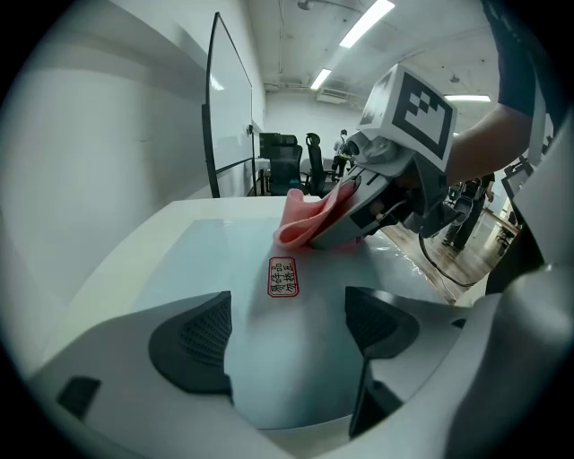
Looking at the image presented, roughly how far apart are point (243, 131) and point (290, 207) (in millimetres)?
1324

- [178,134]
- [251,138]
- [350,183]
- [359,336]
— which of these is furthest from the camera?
[251,138]

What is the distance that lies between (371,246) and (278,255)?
128 mm

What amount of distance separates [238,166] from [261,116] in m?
2.66

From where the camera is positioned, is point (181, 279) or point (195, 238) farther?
point (195, 238)

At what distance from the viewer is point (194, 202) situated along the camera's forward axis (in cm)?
45.0

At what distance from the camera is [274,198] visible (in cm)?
49.3

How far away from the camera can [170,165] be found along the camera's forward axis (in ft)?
1.90

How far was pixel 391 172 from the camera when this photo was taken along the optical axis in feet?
0.28

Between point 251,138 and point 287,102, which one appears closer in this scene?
point 251,138

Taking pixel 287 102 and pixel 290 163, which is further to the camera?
pixel 287 102

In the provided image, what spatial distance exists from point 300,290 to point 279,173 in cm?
216.9

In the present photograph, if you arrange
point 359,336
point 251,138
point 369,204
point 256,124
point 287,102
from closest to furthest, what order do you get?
1. point 359,336
2. point 369,204
3. point 251,138
4. point 256,124
5. point 287,102

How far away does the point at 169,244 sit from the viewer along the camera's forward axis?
0.23 meters

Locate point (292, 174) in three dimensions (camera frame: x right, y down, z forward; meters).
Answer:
(0.060, -0.847, 2.127)

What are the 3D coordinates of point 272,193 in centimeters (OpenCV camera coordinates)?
(-21.8, -42.2, 169.6)

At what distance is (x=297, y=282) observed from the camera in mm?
122

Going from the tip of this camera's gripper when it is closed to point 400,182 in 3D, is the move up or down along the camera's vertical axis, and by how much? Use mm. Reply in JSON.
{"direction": "up", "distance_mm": 91}

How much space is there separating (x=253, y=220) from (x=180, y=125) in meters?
0.94

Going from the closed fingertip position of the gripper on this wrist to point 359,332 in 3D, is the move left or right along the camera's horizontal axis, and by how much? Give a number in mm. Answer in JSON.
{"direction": "right", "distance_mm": 35}

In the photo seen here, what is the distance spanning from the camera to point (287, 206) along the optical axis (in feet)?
0.42

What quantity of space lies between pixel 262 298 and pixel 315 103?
5962mm

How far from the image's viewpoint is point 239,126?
36.77 inches

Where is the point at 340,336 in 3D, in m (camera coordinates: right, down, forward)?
(0.037, 0.081, 0.078)

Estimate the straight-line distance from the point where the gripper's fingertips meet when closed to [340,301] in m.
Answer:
0.04

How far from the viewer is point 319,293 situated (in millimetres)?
112

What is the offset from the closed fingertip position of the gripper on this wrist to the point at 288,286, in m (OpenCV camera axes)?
(-0.009, 0.003, 0.009)
